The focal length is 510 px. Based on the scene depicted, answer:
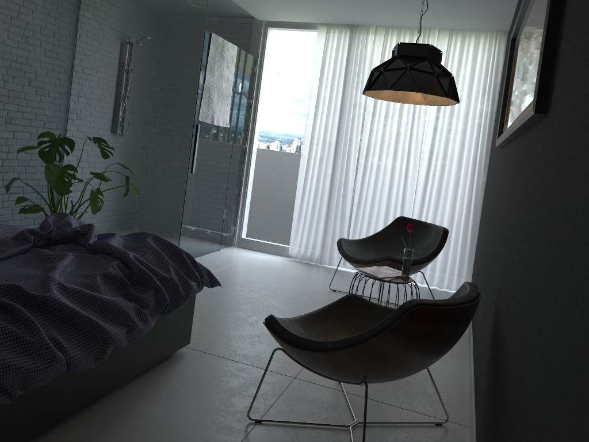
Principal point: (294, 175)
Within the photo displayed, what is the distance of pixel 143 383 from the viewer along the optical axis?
2332mm

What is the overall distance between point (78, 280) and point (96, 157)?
314 cm

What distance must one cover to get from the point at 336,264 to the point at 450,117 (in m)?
1.86

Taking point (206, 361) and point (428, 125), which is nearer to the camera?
point (206, 361)

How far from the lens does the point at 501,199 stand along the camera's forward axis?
2.55 metres

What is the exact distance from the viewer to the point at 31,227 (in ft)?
15.5

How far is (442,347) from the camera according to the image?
1.87 meters

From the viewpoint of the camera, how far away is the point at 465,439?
2.21 meters

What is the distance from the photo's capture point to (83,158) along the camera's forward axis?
16.0ft

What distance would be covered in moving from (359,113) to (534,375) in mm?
4266

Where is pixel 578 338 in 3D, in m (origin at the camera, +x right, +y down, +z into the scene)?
(0.41, 0.23, 0.73)

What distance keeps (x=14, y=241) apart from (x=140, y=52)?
269 centimetres

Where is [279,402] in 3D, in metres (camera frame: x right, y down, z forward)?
(-0.07, 1.04, 2.33)

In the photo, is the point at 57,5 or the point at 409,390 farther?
the point at 57,5

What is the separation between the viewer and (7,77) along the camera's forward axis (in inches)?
168

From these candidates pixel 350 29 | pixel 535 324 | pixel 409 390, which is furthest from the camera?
pixel 350 29

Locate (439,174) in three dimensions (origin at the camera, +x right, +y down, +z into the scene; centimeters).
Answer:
(140, -1, 491)

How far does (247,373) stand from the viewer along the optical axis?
258cm

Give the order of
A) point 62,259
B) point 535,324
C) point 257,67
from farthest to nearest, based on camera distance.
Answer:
1. point 257,67
2. point 62,259
3. point 535,324

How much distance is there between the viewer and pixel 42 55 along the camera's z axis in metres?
4.57

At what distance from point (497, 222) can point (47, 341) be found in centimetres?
212

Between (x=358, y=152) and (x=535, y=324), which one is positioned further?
(x=358, y=152)

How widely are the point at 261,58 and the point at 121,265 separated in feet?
12.6
